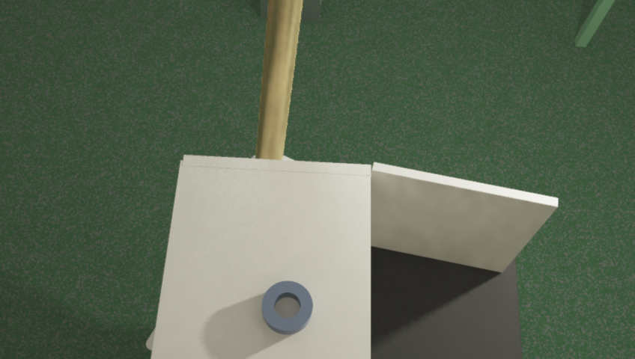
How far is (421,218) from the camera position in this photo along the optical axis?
1016 mm

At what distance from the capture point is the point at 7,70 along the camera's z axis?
2135 mm

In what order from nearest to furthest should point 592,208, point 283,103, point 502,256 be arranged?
point 283,103 → point 502,256 → point 592,208

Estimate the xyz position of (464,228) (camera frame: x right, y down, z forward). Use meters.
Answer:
(0.223, 0.074, 1.019)

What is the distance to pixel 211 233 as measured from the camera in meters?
0.866

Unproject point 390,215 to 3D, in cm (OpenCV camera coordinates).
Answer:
(11.2, 5.6, 103.1)

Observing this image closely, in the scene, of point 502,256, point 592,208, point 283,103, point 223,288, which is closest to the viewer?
point 223,288

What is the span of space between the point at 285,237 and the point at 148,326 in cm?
104.4

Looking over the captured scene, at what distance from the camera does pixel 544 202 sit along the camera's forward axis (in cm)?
90.9

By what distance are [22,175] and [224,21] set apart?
32.02 inches

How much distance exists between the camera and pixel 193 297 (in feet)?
2.710

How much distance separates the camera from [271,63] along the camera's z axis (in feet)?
2.896

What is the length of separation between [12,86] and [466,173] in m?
1.434

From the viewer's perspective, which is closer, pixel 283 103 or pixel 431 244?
pixel 283 103

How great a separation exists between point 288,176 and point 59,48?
1561 millimetres

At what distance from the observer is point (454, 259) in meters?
1.127

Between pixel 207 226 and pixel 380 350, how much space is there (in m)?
0.378

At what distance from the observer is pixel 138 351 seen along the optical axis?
1747mm

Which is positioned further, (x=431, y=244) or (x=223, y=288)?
(x=431, y=244)

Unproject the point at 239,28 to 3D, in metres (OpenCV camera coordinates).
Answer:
(-0.260, -0.508, 2.256)

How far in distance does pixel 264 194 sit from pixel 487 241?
1.224 feet

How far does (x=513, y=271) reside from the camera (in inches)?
44.93
